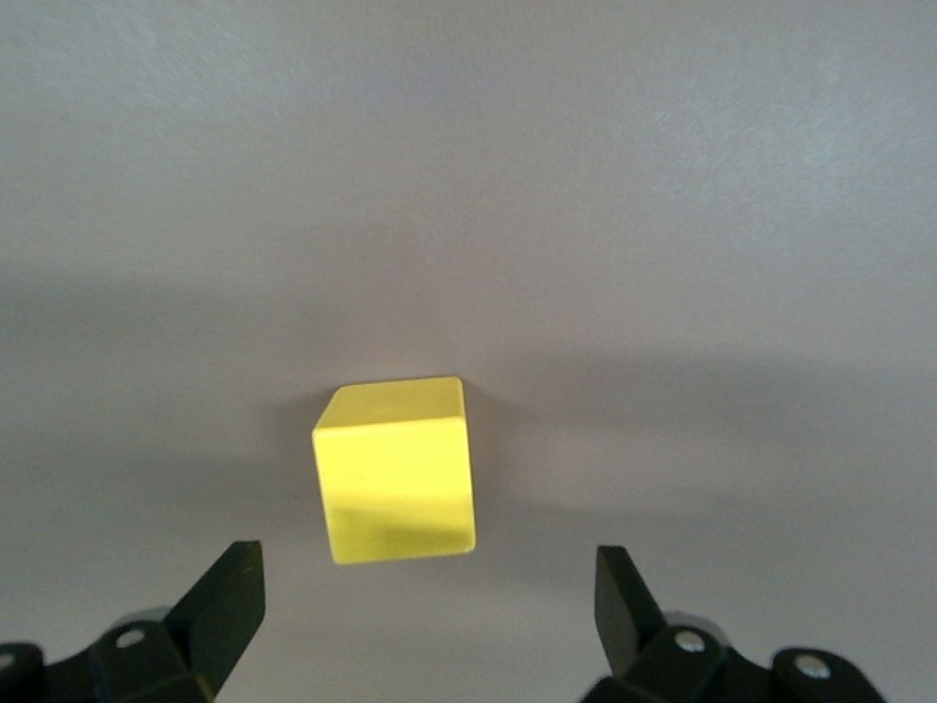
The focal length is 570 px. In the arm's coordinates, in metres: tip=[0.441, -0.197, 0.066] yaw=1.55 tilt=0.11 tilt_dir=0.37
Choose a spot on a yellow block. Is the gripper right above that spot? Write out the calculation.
Yellow block: at (397, 467)
Where the gripper would land: (435, 512)
Error right in the picture ≈ -0.012 m
Error up in the picture ≈ 0.017 m
Picture right, in the arm's axes = (cos(yaw), sin(yaw)) = (cos(1.55), sin(1.55)) = (0.021, 1.000)
Picture up, in the arm's axes = (-sin(yaw), cos(yaw)) = (-1.000, 0.021)
Move = error right × picture right + error up × picture up = -0.012 × (0.021, 1.000) + 0.017 × (-1.000, 0.021) = (-0.017, -0.012) m
Goal = tip + move = (0.441, -0.197) + (-0.017, -0.012) = (0.424, -0.209) m
Distance to move = √((-0.017)² + (-0.012)²) = 0.021 m
Lined up (within 0.02 m)? 0.021 ≥ 0.02, so no
